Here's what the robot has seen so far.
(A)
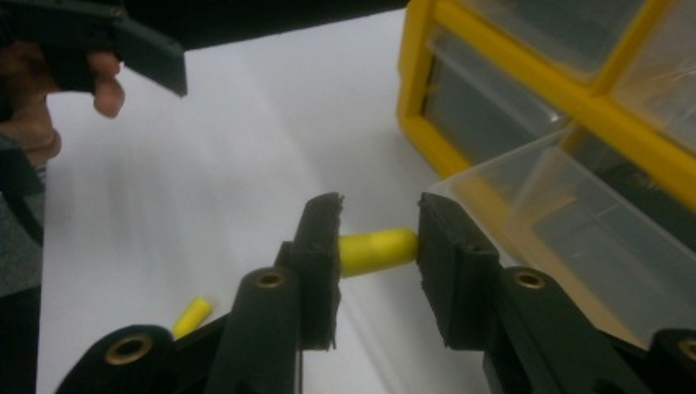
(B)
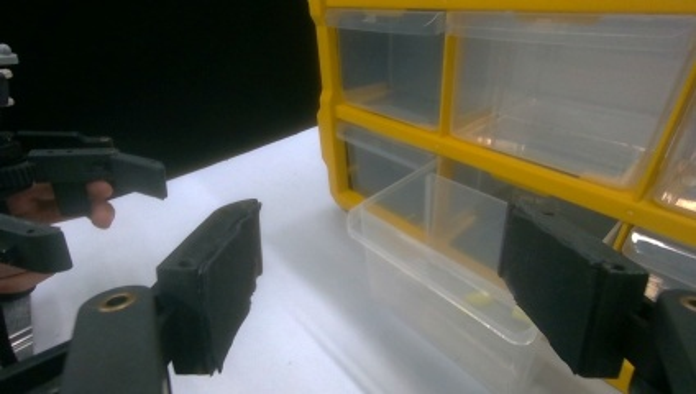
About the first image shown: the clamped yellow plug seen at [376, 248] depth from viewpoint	88mm
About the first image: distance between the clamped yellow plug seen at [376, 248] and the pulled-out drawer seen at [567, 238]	151mm
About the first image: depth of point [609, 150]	172mm
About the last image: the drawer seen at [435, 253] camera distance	177mm
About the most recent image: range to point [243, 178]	480mm
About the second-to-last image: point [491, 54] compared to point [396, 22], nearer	Point [491, 54]
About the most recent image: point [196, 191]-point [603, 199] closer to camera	Point [603, 199]
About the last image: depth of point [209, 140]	517mm
